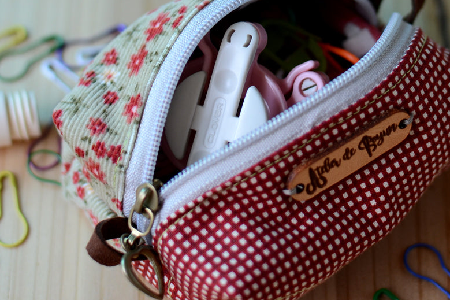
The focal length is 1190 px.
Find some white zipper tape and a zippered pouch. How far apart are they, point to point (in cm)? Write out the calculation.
White zipper tape: at (290, 121), depth ≈ 28.0 cm
Zippered pouch: at (260, 129), depth ≈ 27.9 cm
Difference in the image plane ≈ 0.7 cm
Depth difference = 28.0 - 27.9 = 0.1 cm
Straight-line distance = √(difference in the image plane² + depth difference²) = √(0.7² + 0.1²) = 0.7 cm
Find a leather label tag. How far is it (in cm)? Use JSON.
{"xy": [349, 156], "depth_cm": 28.2}
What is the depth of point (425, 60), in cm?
29.5
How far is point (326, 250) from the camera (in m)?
0.279
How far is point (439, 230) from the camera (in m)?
0.321
